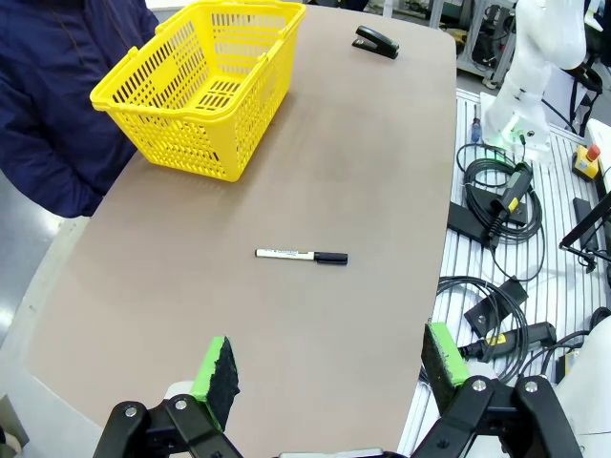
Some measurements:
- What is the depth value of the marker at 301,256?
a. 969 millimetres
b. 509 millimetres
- b
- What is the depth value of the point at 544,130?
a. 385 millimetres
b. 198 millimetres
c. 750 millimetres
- c
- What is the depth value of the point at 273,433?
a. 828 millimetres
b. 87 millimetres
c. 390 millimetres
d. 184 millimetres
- c
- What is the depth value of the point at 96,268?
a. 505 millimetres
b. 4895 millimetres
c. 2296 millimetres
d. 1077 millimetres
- a
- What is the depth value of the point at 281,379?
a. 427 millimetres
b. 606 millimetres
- a
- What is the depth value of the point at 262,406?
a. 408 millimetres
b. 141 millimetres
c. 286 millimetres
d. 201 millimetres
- a
